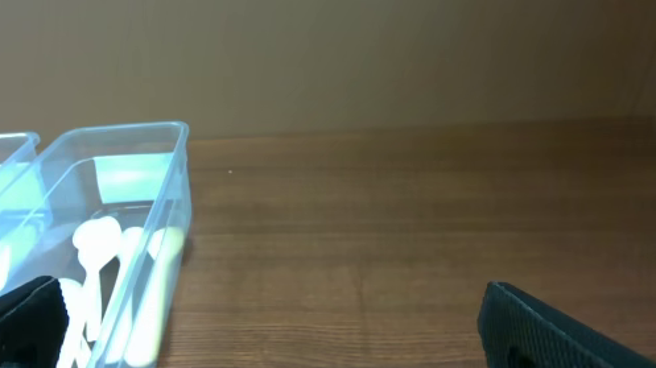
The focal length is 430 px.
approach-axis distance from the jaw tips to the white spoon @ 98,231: 263 mm.
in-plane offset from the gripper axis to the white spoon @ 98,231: Left: 167 mm, down: 174 mm.
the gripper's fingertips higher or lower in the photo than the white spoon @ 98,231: Lower.
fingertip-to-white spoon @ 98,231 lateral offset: Left: 167 mm.
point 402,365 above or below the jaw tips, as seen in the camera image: Below.
